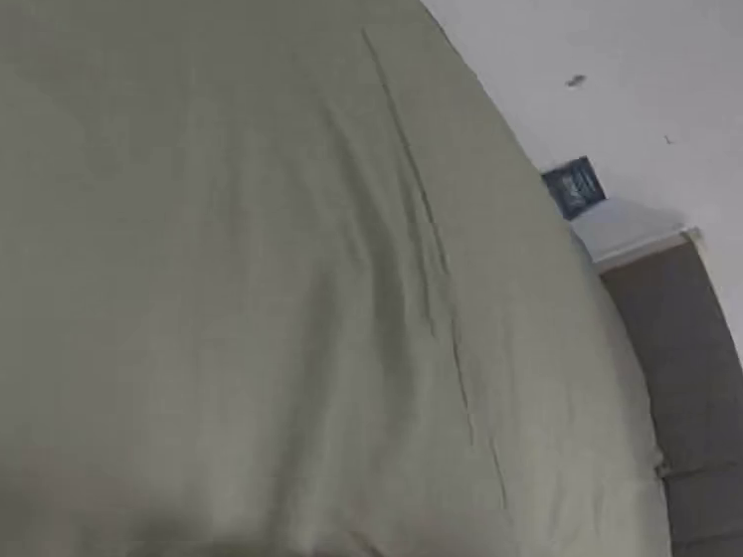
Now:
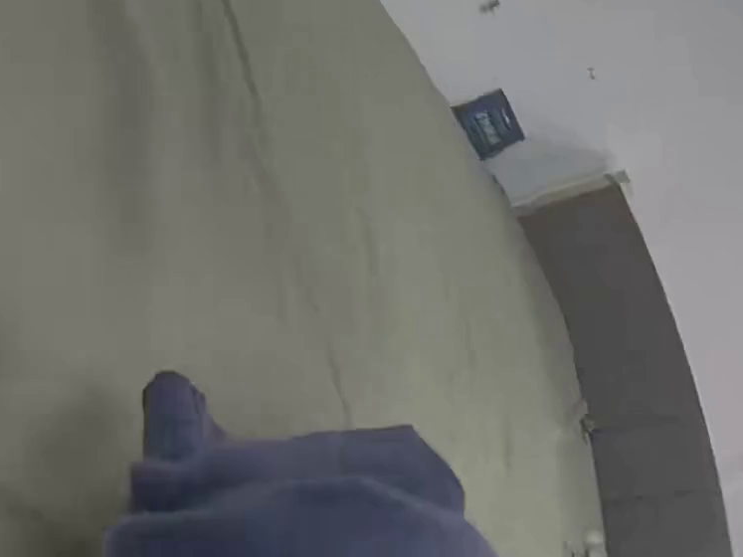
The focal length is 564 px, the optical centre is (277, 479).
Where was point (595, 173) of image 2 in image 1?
[671, 231]
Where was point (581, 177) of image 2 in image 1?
[658, 235]
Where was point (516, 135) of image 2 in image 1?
[598, 196]
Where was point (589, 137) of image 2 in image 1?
[666, 199]
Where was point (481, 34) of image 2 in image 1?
[570, 108]
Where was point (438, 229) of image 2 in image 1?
[540, 302]
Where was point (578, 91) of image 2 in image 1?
[654, 152]
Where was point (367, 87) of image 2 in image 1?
[481, 173]
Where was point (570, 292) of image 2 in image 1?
[647, 347]
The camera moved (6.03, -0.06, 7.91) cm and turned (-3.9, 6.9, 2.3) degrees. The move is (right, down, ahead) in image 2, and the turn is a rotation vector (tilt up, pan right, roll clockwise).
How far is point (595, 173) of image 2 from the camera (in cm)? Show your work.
In image 1: (671, 231)
Lens distortion: too large to triangulate
Estimated depth ≈ 121.7 cm
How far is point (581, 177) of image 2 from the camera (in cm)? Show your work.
In image 1: (658, 235)
Lens distortion: too large to triangulate
Estimated depth ≈ 123.7 cm
